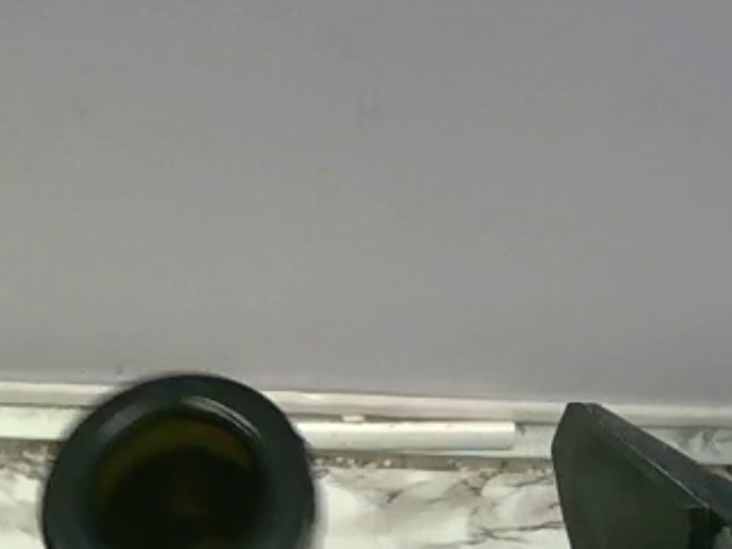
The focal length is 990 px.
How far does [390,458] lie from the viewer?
427 mm

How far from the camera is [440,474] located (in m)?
0.424

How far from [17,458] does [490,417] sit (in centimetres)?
20.8

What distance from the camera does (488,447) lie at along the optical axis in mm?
433

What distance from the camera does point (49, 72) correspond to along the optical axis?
0.294 m

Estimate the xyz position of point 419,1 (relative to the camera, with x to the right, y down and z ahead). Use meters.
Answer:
(0.014, -0.075, 0.275)

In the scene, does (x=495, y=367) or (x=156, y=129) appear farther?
(x=495, y=367)

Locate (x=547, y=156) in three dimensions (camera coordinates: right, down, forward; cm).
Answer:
(5.8, -3.8, 32.5)

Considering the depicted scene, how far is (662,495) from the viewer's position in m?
0.108

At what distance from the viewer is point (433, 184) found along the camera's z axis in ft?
1.102

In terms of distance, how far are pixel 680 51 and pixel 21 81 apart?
0.638 feet

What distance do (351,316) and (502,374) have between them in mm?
78

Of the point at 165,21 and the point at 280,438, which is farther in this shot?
the point at 165,21

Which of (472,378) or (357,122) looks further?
(472,378)

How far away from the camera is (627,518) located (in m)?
0.119

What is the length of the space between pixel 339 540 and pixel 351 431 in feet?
0.167

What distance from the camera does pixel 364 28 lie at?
0.927 feet
